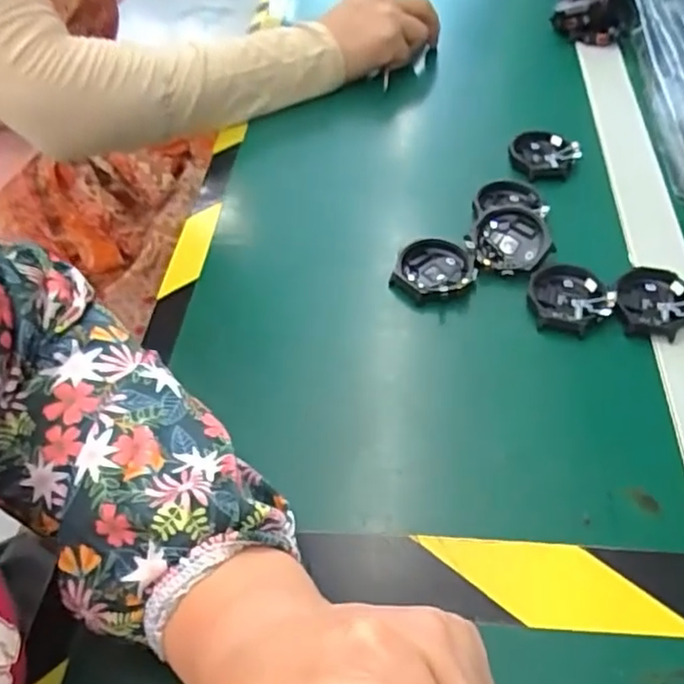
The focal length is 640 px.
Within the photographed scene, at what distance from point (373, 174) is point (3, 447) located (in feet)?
1.508

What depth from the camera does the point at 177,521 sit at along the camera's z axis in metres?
0.221

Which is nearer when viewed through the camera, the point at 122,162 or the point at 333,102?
the point at 333,102

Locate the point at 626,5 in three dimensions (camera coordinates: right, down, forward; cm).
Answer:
(30.1, -35.1, 67.3)

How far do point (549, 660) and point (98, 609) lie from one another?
0.182m

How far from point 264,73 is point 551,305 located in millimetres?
315

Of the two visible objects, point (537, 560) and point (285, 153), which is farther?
point (285, 153)

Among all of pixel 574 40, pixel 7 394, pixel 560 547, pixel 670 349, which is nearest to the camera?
pixel 7 394

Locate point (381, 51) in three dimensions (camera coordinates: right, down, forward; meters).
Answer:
(0.037, -0.251, 0.576)

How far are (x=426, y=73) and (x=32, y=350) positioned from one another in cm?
50.3

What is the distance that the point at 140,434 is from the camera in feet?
0.829

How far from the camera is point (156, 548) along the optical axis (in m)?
0.222

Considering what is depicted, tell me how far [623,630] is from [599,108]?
0.604 metres

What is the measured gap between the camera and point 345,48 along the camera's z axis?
1.962ft

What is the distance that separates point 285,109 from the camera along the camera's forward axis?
0.561m

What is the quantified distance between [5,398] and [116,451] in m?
0.055

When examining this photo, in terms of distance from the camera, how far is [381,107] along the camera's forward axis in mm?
594

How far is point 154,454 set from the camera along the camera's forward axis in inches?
9.71

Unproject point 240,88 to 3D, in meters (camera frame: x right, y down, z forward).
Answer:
(-0.077, -0.198, 0.527)

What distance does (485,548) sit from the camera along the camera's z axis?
0.961ft

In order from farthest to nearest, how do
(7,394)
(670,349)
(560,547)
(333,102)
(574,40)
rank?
1. (574,40)
2. (333,102)
3. (670,349)
4. (560,547)
5. (7,394)

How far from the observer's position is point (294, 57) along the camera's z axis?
536mm

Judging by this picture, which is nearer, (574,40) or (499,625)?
(499,625)
